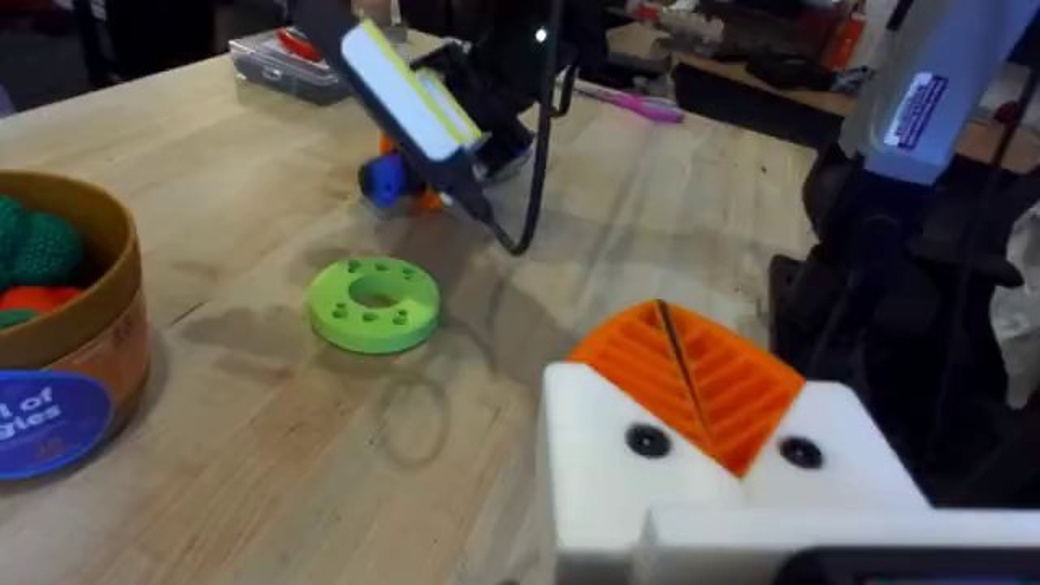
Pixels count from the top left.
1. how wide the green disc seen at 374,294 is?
Approx. 8.3cm
